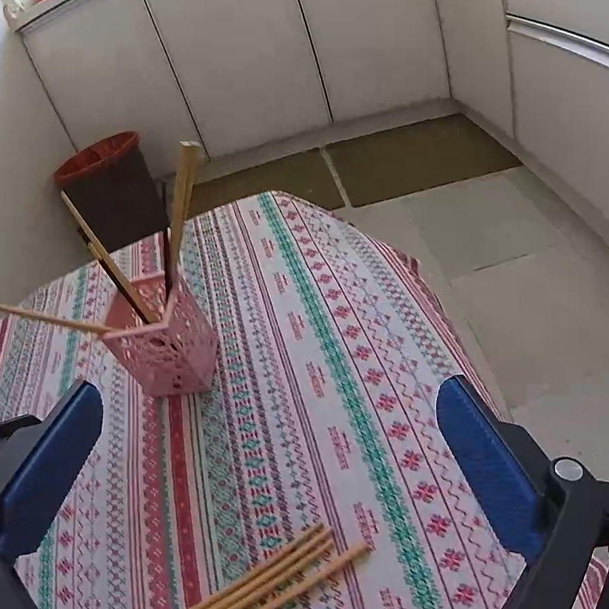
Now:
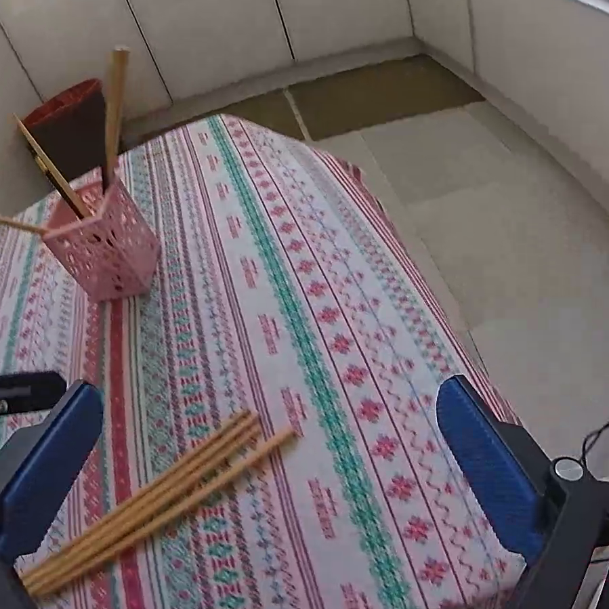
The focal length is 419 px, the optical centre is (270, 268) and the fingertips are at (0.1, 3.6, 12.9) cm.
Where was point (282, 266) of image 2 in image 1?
[350, 375]
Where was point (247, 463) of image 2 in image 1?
[321, 575]
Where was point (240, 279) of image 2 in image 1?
[306, 386]
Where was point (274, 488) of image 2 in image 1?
[347, 598]
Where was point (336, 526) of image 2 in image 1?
out of view
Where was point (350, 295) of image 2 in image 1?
[419, 410]
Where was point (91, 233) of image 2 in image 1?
[155, 337]
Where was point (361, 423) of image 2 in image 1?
[430, 536]
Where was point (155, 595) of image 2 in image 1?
out of view
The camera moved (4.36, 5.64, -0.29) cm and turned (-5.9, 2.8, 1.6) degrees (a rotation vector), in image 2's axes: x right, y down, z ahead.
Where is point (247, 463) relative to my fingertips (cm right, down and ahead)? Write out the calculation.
In image 1: (321, 575)
Lens distortion: too large to triangulate
Depth by eye ~ 25.0 cm
Right of the camera ~ -1.5 cm
Down from the camera ~ 12.7 cm
From the fingertips = (right, down, depth) - fingertips = (-1.5, 12.7, 25.0) - (0.1, 3.6, 12.9) = (-1.6, 9.1, 12.1) cm
Between the fingers? no
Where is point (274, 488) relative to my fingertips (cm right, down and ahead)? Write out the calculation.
In image 1: (347, 598)
Lens distortion: too large to triangulate
Depth by eye ~ 23.8 cm
Right of the camera ~ 0.3 cm
Down from the camera ~ 13.9 cm
From the fingertips = (right, down, depth) - fingertips = (0.3, 13.9, 23.8) - (0.1, 3.6, 12.9) = (0.2, 10.3, 10.9) cm
Between the fingers? no
